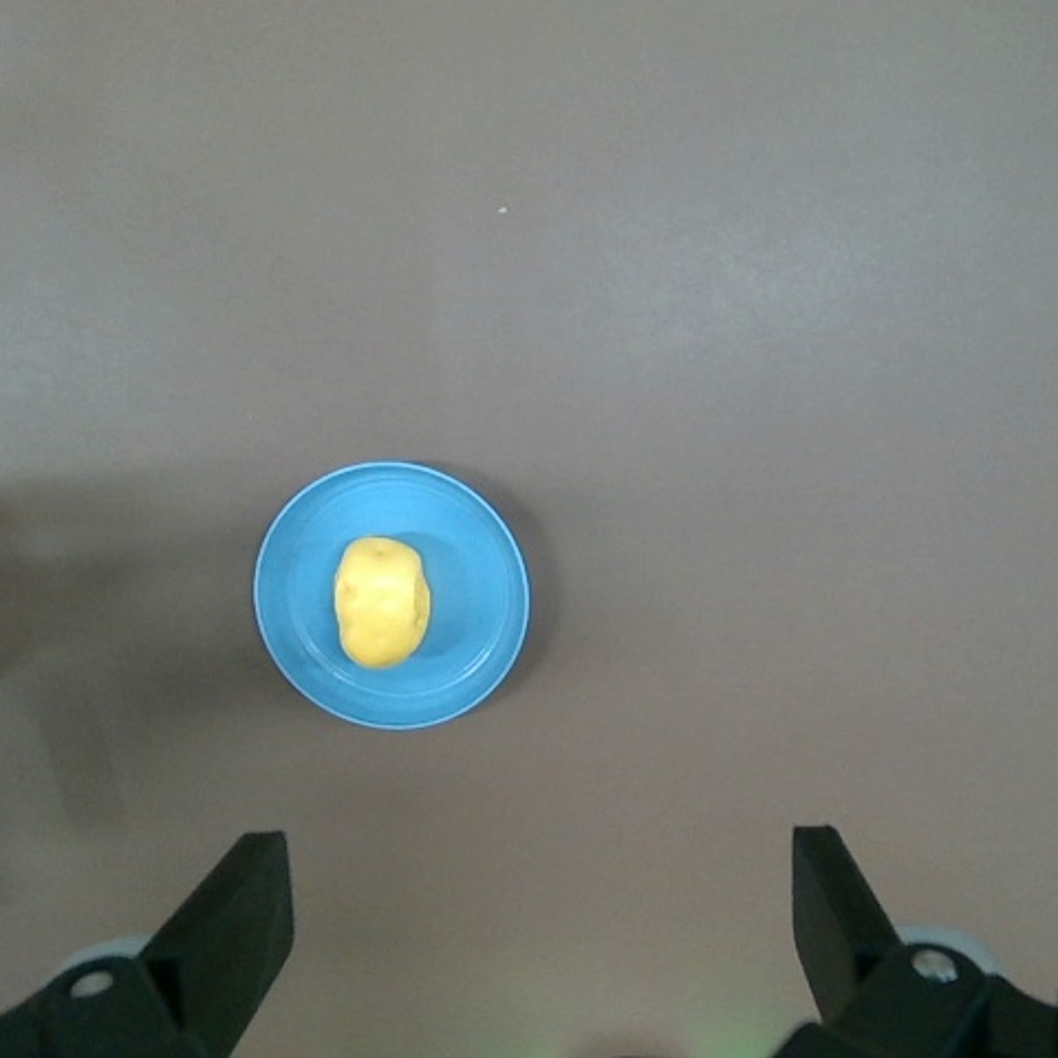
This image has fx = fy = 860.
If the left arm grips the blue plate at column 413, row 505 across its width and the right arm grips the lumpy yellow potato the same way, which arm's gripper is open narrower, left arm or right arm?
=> Right arm
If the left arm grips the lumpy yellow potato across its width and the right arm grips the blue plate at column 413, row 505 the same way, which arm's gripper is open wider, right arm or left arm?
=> Right arm
